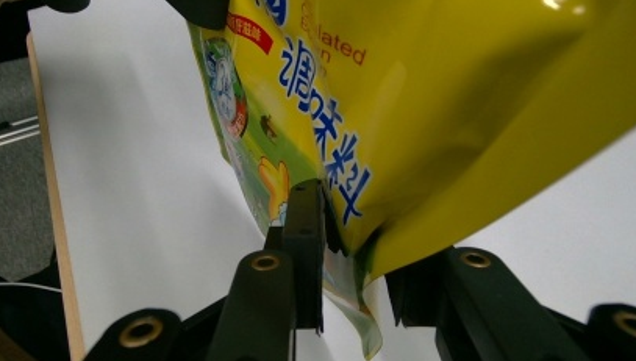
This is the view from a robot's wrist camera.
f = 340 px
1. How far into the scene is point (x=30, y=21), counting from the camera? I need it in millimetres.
334 millimetres
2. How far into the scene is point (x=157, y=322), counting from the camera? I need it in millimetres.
58 millimetres
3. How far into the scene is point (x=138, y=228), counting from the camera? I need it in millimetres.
222 millimetres
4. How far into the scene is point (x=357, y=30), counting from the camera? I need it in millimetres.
63 millimetres
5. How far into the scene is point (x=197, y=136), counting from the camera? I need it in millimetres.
260 millimetres
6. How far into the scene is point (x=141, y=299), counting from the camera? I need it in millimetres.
199 millimetres
